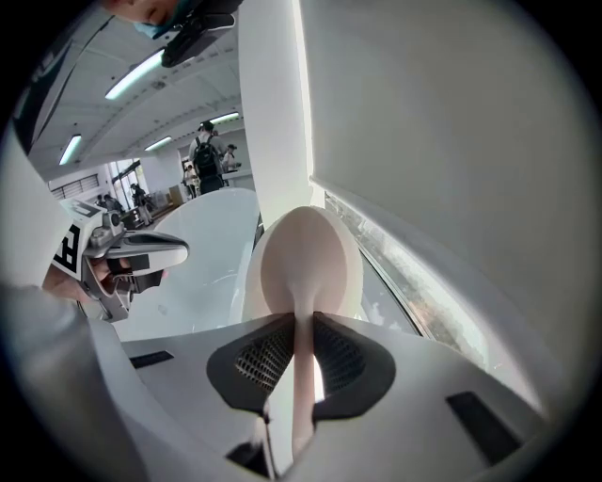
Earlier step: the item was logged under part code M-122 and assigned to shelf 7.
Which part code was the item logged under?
M-122

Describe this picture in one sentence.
A fisheye view shows a gripper with dark jaws around a pale, spoon-shaped object, with a white surface beyond it and people in a bright room behind.

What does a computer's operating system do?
It manages the computer's hardware and lets other programs run.

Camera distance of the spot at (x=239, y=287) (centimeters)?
31.7 centimetres.

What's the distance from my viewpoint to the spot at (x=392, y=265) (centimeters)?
38.3 centimetres.

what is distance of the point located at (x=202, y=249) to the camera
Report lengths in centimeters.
88.4 centimetres.

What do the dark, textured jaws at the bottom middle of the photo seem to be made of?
Rubber or soft plastic

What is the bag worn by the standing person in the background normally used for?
It is used to carry belongings on the back.

